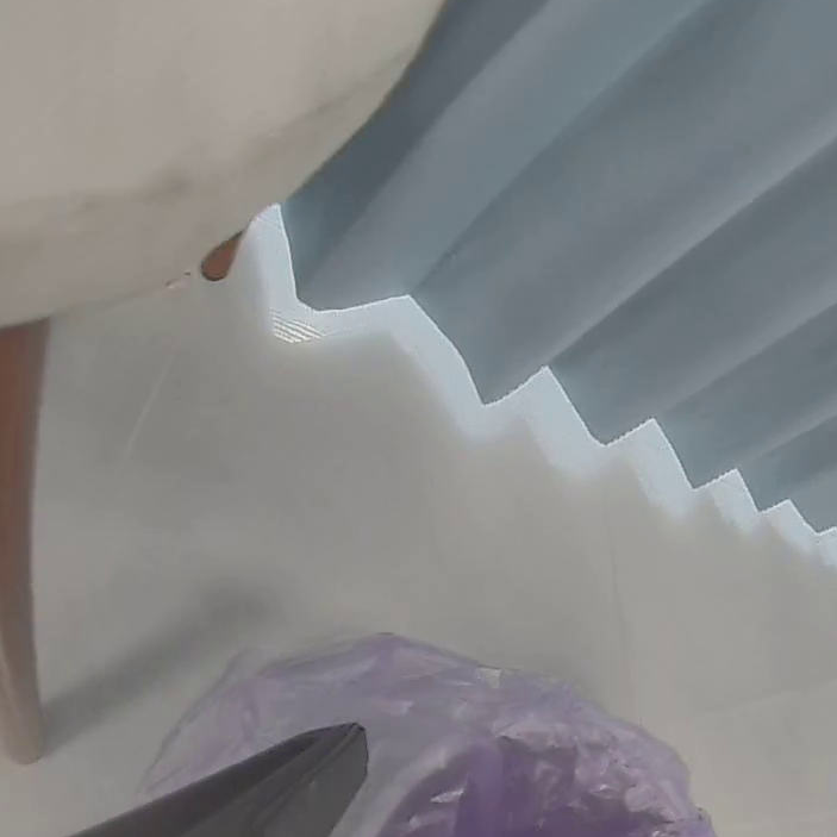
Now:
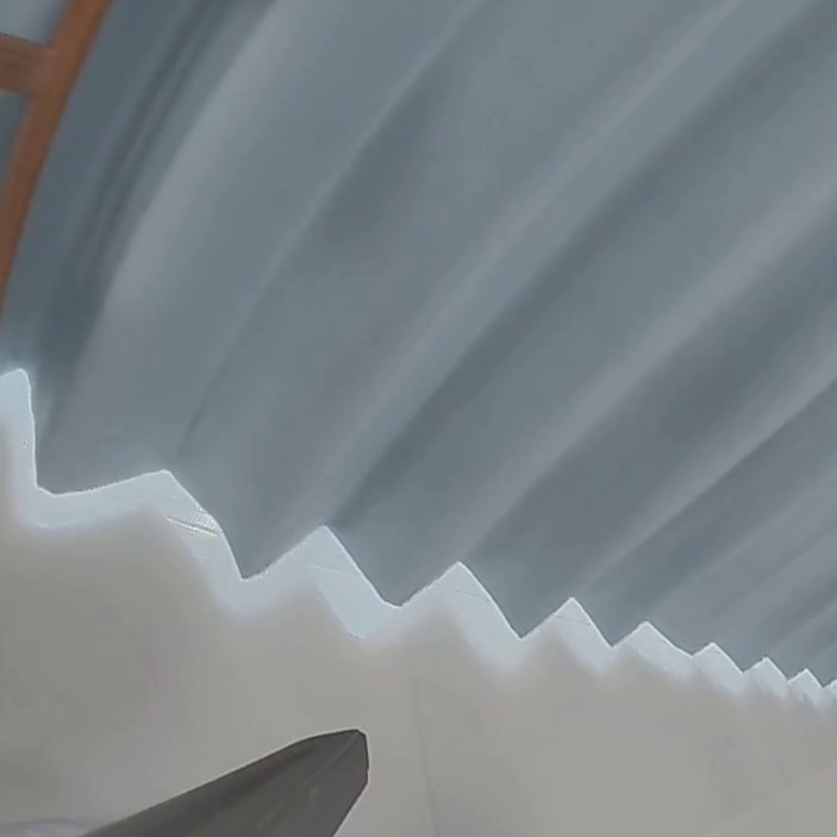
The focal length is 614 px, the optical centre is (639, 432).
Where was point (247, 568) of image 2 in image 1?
[486, 395]
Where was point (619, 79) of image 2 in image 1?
out of view
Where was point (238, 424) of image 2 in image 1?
[500, 261]
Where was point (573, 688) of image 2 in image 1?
[721, 543]
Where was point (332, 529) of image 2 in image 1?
[553, 369]
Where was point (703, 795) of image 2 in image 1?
[811, 659]
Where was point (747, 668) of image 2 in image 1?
out of view
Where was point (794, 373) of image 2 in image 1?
out of view
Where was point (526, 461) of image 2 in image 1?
[761, 332]
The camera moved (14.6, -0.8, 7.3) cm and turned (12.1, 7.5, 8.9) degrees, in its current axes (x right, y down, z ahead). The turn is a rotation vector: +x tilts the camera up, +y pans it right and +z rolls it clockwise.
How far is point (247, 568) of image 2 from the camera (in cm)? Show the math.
Match in image 1: (486, 395)
Lens distortion: too large to triangulate
Depth ≈ 54.6 cm
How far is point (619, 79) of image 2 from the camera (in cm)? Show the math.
Match in image 1: out of view, so can't triangulate
Depth ≈ 38.1 cm
